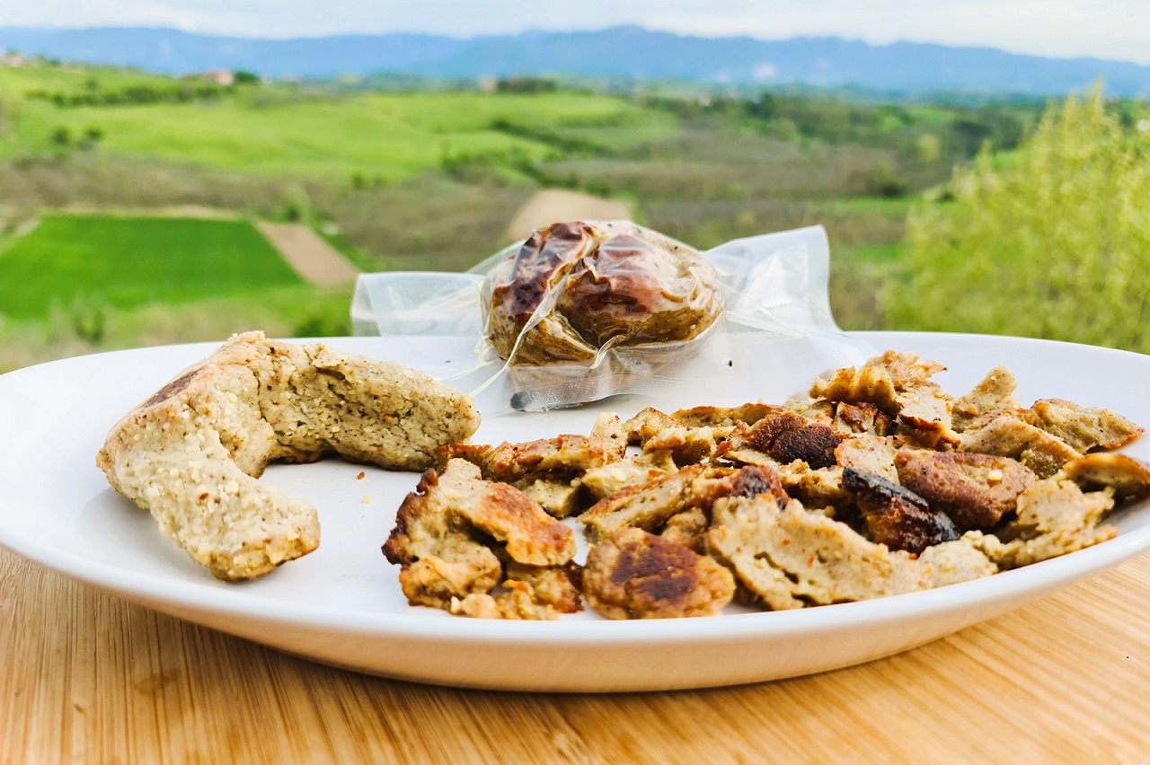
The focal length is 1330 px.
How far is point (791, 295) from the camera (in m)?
0.551
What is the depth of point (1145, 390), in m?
0.447
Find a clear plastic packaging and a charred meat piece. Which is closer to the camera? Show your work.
Clear plastic packaging: at (614, 350), depth ≈ 49.1 cm
Charred meat piece: at (678, 497), depth ≈ 33.9 cm
Compare the depths: 33.9 < 49.1
Answer: charred meat piece
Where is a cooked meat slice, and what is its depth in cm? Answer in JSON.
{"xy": [805, 556], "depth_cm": 31.2}
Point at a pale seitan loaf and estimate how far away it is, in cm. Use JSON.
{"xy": [259, 428], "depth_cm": 38.6}
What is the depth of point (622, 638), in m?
0.273
